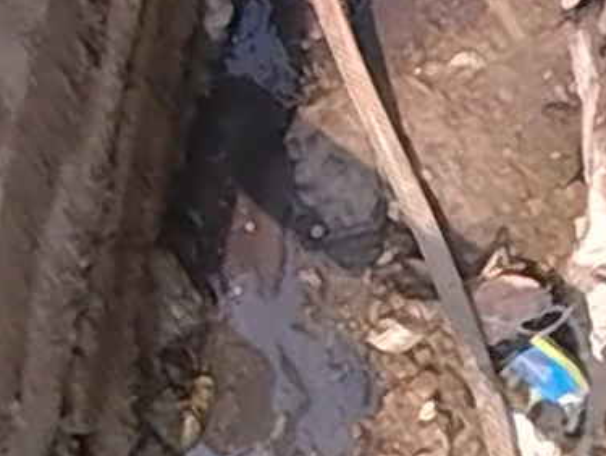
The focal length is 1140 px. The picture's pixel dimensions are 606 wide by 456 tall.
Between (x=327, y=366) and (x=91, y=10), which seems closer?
(x=91, y=10)

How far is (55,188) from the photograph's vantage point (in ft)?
2.080

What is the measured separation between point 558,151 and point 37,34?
465 millimetres

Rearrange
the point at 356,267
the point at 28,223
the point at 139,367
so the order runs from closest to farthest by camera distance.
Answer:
the point at 28,223, the point at 139,367, the point at 356,267

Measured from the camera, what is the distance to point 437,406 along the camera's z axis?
2.811 ft

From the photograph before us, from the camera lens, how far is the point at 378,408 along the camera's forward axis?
881 mm

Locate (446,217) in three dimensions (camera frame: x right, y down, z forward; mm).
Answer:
(114, -8, 906)

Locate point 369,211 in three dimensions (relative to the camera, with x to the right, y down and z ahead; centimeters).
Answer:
(5.3, -1.4, 91.3)

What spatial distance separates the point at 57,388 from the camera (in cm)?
68.4

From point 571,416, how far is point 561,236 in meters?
0.139

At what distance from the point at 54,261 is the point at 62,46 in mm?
123

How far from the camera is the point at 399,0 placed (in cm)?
94.2

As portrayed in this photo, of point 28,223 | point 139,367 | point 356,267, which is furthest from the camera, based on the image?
point 356,267

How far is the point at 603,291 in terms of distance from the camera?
68.1cm

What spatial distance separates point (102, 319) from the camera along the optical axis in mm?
745

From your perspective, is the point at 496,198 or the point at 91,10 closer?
the point at 91,10

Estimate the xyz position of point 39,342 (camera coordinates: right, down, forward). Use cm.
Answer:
(-14.8, 6.4, 64.2)

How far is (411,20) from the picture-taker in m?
0.934

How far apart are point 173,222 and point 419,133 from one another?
209 mm

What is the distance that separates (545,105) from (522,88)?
2.3 cm

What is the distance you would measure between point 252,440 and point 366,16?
1.163 ft

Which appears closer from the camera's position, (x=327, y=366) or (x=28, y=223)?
(x=28, y=223)

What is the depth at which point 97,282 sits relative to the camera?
0.728 m
